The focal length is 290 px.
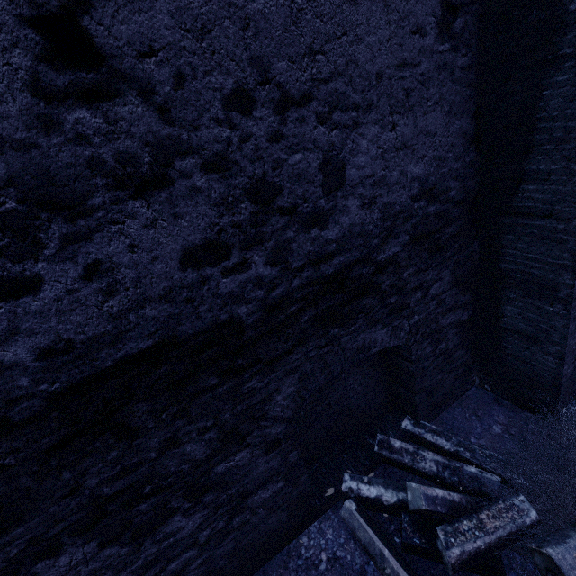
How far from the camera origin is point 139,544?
191 centimetres

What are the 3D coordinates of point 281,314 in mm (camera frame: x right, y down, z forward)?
(-47, 185, 2012)

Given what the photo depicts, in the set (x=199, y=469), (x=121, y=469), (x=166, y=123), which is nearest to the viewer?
(x=166, y=123)

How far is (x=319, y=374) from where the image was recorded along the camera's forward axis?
2.33 metres

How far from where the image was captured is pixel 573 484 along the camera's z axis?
92.6 inches

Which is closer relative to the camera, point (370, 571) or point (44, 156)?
point (44, 156)

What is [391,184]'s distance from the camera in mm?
2209

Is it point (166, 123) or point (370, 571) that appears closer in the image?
point (166, 123)

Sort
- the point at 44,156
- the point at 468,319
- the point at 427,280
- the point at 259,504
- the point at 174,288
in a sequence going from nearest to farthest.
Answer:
the point at 44,156 → the point at 174,288 → the point at 259,504 → the point at 427,280 → the point at 468,319

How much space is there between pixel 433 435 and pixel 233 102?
3562mm

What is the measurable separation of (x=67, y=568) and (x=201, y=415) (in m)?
1.12

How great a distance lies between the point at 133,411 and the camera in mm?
1676

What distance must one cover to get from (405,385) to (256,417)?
6.21ft

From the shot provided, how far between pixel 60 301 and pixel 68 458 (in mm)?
888

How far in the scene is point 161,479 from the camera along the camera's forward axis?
1.87 meters

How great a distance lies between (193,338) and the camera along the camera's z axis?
1743 mm

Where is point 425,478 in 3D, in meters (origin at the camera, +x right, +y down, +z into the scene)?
(1.37, 1.90, 2.87)

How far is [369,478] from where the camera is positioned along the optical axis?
2.85 metres

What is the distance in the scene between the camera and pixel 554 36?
1967 millimetres

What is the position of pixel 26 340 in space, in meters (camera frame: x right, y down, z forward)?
(-1.23, 0.25, 1.35)

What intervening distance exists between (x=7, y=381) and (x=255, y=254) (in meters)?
1.36

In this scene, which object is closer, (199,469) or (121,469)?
(121,469)

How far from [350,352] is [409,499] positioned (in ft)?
4.44
